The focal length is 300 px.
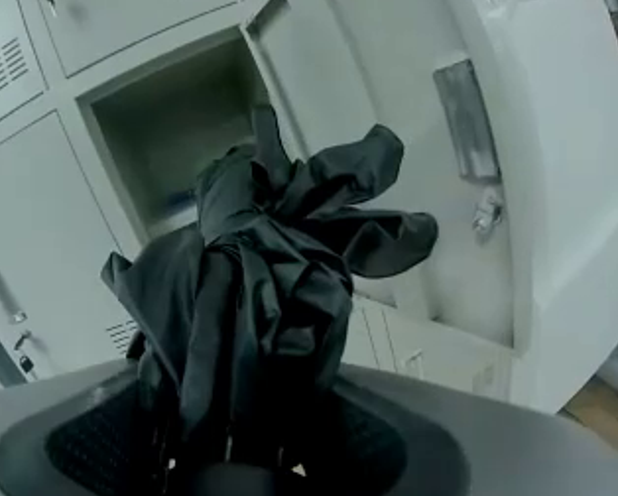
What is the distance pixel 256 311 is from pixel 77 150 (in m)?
0.383

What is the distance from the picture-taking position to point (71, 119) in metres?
0.284

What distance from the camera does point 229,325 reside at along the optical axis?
0.087m

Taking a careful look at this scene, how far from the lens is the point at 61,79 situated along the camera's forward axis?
26.3cm

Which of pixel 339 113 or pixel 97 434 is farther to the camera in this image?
pixel 339 113

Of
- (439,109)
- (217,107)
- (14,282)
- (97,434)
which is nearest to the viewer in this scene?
(97,434)

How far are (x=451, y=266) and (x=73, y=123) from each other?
1.614ft

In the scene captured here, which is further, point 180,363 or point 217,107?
point 217,107

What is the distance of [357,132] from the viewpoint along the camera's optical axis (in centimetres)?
32.4

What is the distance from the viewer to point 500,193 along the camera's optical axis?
0.798 ft

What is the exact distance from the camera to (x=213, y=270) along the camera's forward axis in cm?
9.0

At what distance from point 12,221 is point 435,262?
0.564 metres

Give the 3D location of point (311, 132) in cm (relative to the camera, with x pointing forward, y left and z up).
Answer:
(38.4, -0.8, 15.2)

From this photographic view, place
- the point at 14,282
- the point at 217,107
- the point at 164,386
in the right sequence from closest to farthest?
the point at 164,386, the point at 14,282, the point at 217,107

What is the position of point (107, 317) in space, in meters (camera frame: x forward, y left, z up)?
(0.379, 0.295, -0.115)

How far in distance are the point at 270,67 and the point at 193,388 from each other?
398mm

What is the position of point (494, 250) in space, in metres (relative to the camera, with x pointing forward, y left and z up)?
(0.274, -0.174, -0.006)

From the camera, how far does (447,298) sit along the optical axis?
35.1 cm

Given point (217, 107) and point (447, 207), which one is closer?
point (447, 207)

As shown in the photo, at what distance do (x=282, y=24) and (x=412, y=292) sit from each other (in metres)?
0.357

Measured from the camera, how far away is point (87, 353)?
386 mm

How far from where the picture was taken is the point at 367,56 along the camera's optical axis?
0.841ft

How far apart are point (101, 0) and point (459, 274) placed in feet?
1.823
